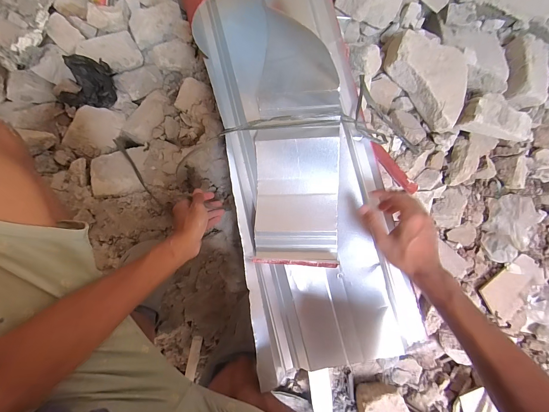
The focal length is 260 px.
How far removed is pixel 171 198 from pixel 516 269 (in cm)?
99.7

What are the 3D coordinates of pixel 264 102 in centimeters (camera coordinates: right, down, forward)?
(-2.1, -20.9, 52.3)

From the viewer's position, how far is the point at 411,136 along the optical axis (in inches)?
28.67

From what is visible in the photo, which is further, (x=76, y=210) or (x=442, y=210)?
(x=442, y=210)

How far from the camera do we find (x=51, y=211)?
1.114ft

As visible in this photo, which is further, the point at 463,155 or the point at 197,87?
the point at 463,155

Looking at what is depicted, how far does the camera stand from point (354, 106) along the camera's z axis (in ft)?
1.732

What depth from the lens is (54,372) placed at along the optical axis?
267mm

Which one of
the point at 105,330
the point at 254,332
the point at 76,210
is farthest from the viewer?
the point at 76,210

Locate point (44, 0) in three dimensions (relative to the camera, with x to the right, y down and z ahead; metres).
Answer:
(-0.520, -0.464, 0.583)

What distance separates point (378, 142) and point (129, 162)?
55.5 cm

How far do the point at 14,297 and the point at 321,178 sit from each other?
462mm

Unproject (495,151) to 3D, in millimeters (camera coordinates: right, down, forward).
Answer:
(681, -167, 792)

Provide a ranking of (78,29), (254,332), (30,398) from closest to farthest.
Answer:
(30,398)
(254,332)
(78,29)

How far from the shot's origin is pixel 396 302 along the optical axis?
516mm

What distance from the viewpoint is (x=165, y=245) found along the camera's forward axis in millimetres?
403

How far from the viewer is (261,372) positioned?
1.593 feet

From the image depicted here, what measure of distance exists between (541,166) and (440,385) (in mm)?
734

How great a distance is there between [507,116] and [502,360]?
2.300 ft

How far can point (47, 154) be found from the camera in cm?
58.5

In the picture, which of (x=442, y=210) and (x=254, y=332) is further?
(x=442, y=210)

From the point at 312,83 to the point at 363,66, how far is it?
29.6 centimetres

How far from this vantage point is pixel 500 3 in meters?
0.784
